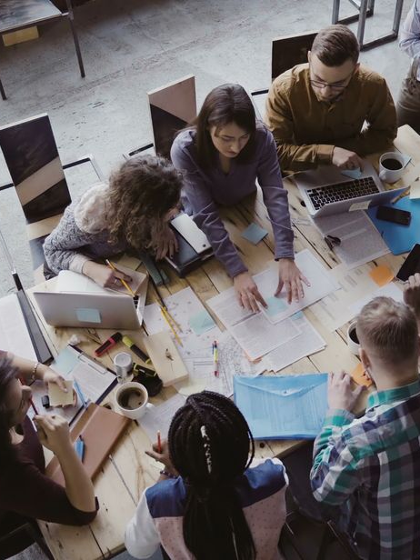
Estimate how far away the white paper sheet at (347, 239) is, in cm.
275.8
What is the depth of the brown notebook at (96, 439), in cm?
220.1
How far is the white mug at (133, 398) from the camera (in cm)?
224.0
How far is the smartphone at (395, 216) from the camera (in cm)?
282.6
